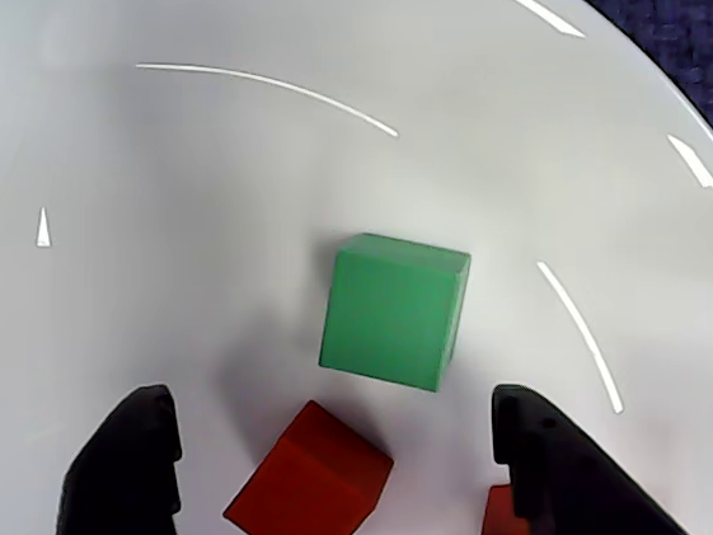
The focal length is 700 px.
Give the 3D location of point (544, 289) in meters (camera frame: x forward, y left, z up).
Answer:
(0.127, -0.035, -0.004)

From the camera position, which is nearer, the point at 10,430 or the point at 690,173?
the point at 690,173

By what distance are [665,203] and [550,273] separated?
0.084 feet

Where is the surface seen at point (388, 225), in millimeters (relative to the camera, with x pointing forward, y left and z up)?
(131, -6, 8)

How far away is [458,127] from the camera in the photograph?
12.1 centimetres

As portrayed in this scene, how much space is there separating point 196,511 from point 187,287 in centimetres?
5.4

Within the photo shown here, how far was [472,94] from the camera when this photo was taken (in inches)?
4.64

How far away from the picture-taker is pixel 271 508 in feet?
0.398

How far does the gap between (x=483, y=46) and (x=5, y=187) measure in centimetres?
10.5

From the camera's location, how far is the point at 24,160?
0.134 metres

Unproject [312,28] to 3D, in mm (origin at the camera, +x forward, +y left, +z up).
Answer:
(119, 8, 43)

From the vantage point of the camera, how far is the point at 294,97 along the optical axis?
0.411 feet

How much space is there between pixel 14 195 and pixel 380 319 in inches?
3.43

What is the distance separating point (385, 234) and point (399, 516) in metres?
0.061

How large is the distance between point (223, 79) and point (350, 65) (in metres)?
0.025

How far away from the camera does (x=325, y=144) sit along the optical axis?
0.419 ft

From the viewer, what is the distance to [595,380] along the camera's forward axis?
12.8 centimetres

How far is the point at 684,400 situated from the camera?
12.3 centimetres

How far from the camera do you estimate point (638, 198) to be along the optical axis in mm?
115
